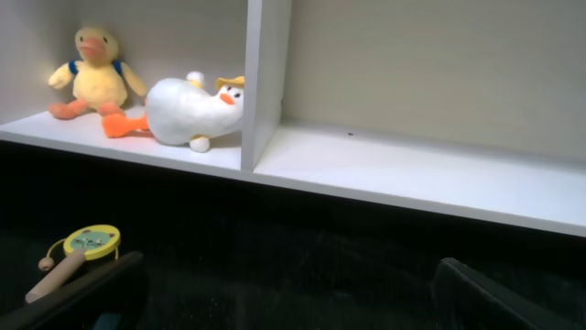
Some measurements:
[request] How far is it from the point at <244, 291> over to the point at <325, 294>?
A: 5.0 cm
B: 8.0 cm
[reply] B
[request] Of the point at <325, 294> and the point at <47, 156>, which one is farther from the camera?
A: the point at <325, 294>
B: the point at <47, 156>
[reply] B
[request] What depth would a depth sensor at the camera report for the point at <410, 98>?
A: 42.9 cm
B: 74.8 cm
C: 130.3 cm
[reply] A
